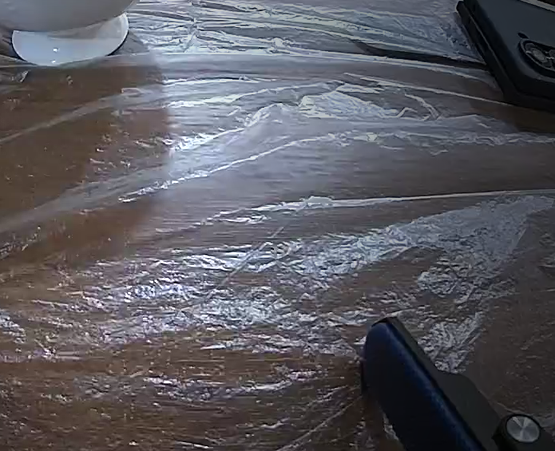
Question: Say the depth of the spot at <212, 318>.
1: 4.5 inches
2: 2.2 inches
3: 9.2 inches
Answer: 1

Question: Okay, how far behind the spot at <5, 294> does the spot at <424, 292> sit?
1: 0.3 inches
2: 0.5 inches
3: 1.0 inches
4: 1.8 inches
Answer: 3

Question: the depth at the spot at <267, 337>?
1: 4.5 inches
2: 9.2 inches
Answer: 1

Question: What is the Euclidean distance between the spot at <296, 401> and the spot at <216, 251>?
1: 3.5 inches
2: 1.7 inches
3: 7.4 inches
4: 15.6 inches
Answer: 2

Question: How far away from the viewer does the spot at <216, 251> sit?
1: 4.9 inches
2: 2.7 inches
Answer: 1

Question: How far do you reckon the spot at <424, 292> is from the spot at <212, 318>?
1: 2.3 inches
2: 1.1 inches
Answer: 1

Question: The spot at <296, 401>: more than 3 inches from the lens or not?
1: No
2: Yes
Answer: 2

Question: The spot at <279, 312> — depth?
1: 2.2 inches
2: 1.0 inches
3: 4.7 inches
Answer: 3

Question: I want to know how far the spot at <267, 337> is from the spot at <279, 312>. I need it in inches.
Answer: 0.3 inches

